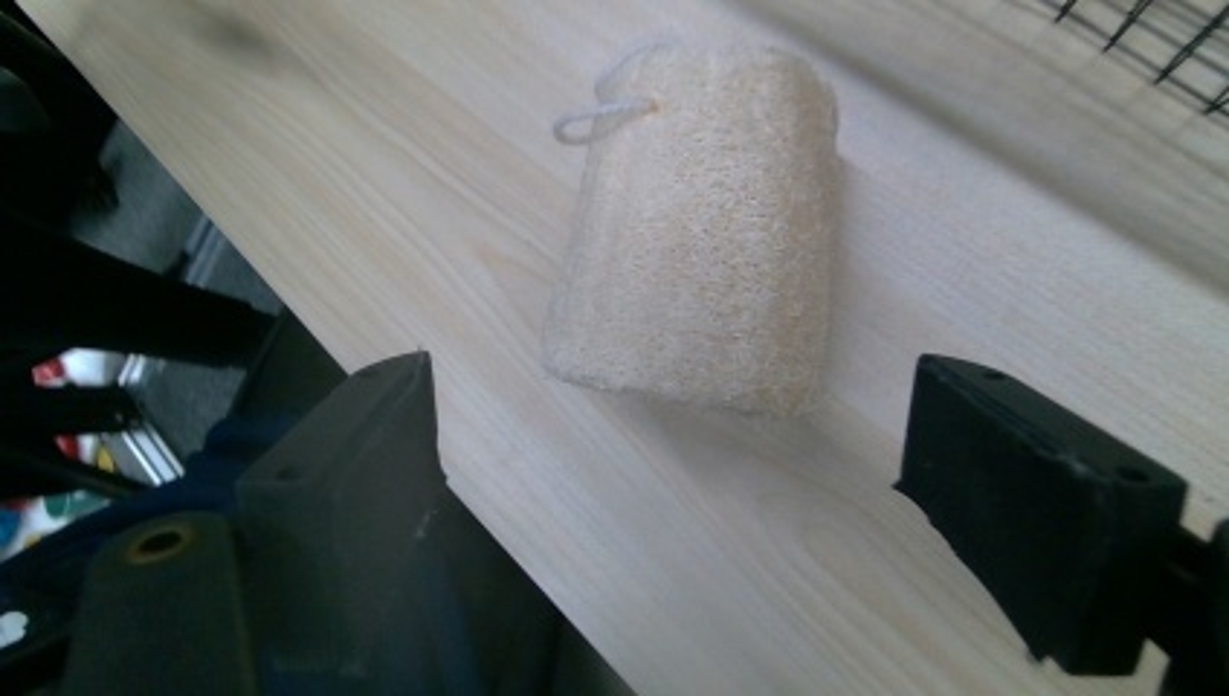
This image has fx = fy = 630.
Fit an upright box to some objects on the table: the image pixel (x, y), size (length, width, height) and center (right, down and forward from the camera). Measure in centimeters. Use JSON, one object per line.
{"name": "beige loofah sponge", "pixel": [697, 274], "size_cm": [7.4, 5.4, 6.5], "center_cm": [2.6, -2.6, 15.5]}

